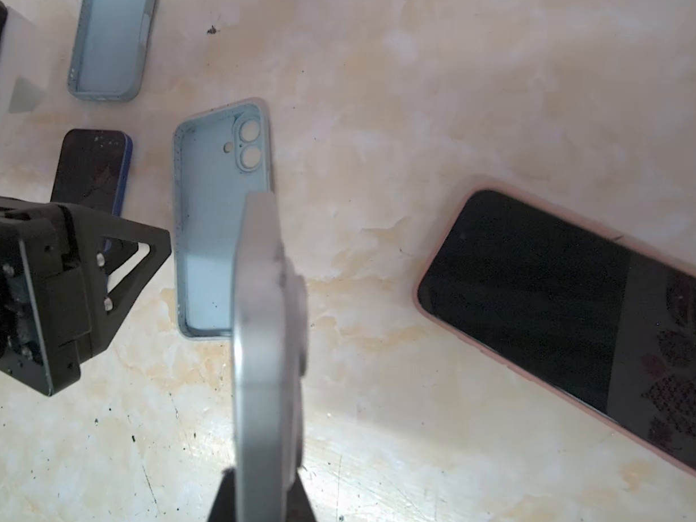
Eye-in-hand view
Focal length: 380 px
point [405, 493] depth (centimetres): 22.3
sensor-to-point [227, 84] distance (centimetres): 26.9
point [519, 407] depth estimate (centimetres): 22.1
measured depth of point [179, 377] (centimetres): 25.1
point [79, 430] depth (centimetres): 25.9
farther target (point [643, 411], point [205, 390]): point [205, 390]
